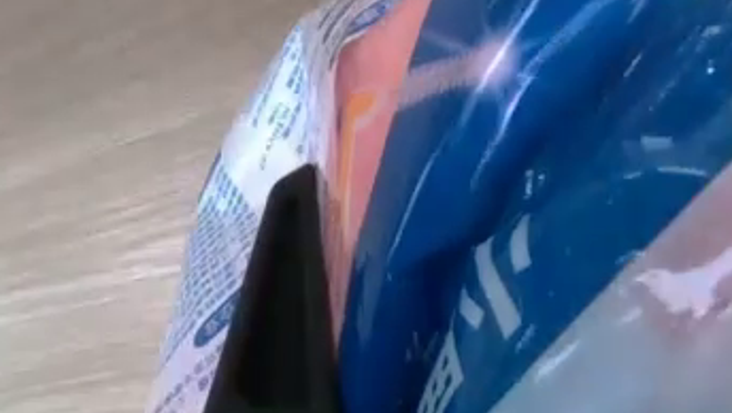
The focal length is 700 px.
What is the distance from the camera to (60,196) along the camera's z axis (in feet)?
1.001

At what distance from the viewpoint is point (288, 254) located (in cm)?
8.8

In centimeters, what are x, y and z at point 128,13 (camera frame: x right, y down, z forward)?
(-10.9, -8.9, 31.3)

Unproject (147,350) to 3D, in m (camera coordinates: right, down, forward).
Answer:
(-0.091, 0.060, 0.278)

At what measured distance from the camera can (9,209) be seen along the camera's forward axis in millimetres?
313

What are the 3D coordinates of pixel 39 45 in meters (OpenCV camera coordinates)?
(-0.160, -0.079, 0.326)

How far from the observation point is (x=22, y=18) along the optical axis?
333mm

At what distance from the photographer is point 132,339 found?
281 mm

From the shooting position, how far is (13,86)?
1.073ft

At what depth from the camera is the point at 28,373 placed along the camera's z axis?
0.293 meters

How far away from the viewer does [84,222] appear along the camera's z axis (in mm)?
299

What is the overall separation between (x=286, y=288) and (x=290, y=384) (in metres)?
0.013

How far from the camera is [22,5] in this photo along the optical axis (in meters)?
0.335

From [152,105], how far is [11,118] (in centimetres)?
8.2

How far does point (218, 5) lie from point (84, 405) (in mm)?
182
